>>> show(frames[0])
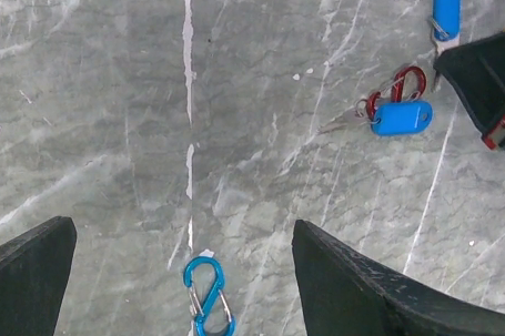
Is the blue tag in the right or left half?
right
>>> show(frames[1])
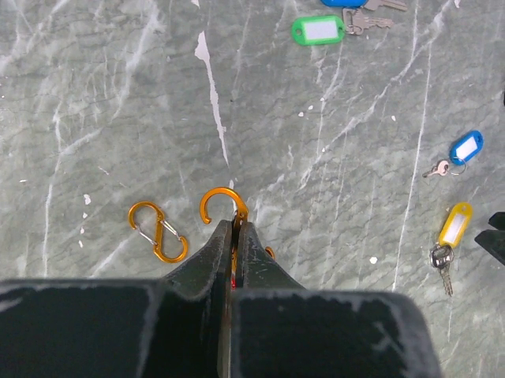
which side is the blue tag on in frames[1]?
right
